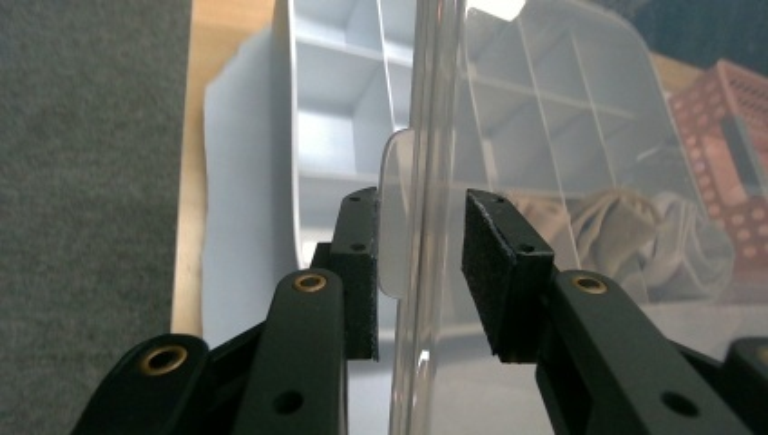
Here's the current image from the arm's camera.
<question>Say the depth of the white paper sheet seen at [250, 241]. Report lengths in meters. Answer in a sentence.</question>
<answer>The image puts the white paper sheet seen at [250, 241] at a depth of 0.22 m.</answer>
